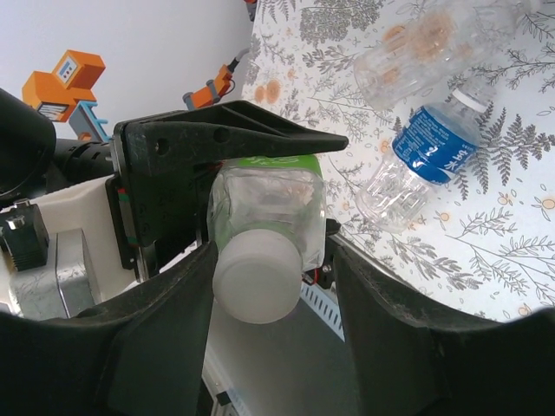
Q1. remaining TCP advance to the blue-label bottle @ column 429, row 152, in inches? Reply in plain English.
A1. Ignoring sideways offset, the blue-label bottle @ column 429, row 152 is ahead of the fingertips along the tool axis by 5.8 in.

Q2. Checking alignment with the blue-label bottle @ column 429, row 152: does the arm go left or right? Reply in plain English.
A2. Compared with the jaws, the blue-label bottle @ column 429, row 152 is off to the right.

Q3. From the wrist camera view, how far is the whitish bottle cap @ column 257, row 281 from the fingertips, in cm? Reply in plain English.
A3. Measured from the fingertips, the whitish bottle cap @ column 257, row 281 is 3.5 cm away.

